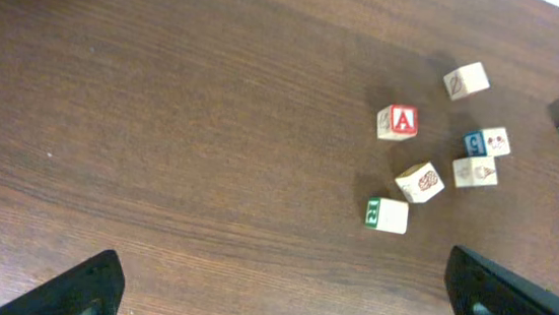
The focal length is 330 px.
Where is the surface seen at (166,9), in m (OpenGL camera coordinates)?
(-0.119, 0.156, -0.345)

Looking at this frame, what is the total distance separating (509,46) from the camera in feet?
1.38

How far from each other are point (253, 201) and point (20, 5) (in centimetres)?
29.5

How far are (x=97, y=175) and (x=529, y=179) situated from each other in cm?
48.2

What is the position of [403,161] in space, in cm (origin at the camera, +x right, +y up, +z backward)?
(13.9, -0.4, -36.6)

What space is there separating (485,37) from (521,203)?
0.21 metres

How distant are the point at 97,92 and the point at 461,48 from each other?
421 millimetres

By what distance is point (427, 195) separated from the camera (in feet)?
1.09

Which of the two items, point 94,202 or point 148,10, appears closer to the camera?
point 94,202

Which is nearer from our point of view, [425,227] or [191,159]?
[191,159]

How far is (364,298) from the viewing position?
33.4 cm

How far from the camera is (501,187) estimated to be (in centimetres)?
38.5

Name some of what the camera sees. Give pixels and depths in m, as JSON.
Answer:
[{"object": "green-sided cube", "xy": [386, 213], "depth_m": 0.320}]

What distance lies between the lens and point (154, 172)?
317 mm

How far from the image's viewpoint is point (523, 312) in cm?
6.5

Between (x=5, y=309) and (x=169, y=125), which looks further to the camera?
(x=169, y=125)

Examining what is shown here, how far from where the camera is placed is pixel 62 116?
0.31 meters

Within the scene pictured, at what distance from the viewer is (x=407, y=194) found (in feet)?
1.15
